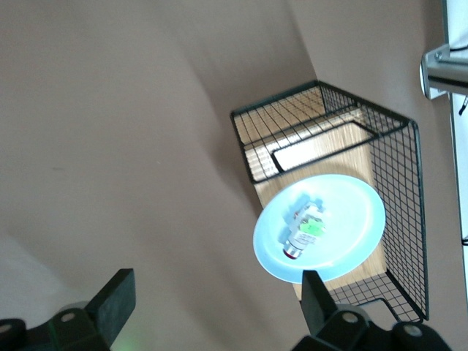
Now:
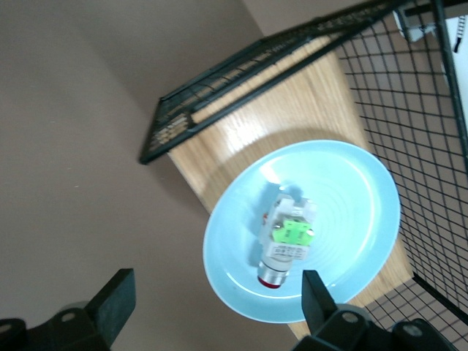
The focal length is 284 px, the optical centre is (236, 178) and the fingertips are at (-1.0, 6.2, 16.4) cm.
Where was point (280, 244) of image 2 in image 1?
[303, 233]
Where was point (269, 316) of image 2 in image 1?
[284, 276]
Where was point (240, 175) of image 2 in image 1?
[288, 187]
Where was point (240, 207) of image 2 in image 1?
[282, 205]
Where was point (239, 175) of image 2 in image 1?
[287, 187]
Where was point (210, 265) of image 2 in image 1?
[256, 237]
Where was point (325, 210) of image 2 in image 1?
[335, 216]
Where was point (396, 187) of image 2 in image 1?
[385, 211]
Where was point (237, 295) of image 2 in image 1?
[266, 259]
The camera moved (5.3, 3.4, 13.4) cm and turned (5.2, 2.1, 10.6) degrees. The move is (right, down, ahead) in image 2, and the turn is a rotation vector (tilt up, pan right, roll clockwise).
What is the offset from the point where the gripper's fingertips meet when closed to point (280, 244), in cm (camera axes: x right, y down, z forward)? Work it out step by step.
Match in image 1: (303, 233)
Lens distortion: small
With the camera's turn undone = (303, 233) rotated by (-5.2, -2.1, -10.6) degrees = (305, 247)
Disparity in x = 305 - 280 = 25 px
Pixels from centre = 305 - 236 = 69 px
Depth = (focal length * move right - pixels from centre * move ahead) / disparity = (284 * 5.3 - 69 * 13.4) / 25 = (1505.2 - 924.6) / 25 = 580.6 / 25 = 23.2 cm
Right of the camera = (x - centre x) * depth / focal length = (280 - 236) * 23.2 / 284 = 3.6 cm
Down from the camera = (y - centre y) * depth / focal length = (244 - 178) * 23.2 / 284 = 5.4 cm
Offset = (right, down, depth) - fingertips = (3.6, 5.4, 23.2) - (-1.0, 6.2, 16.4) = (4.6, -0.8, 6.8) cm
Would the fingertips close on that exact spot? no
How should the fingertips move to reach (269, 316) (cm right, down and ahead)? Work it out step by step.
Match in image 1: (284, 276)
Lens distortion: small
With the camera's turn undone = (284, 276) rotated by (-5.2, -2.1, -10.6) degrees = (295, 295)
Disparity in x = 295 - 269 = 26 px
Pixels from centre = 295 - 236 = 59 px
Depth = (focal length * move right - pixels from centre * move ahead) / disparity = (284 * 5.3 - 59 * 13.4) / 26 = (1505.2 - 790.6) / 26 = 714.6 / 26 = 27.5 cm
Right of the camera ≈ 3.3 cm
Down from the camera ≈ 13.5 cm
Offset = (right, down, depth) - fingertips = (3.3, 13.5, 27.5) - (-1.0, 6.2, 16.4) = (4.3, 7.3, 11.1) cm
Would the fingertips close on that exact spot? no
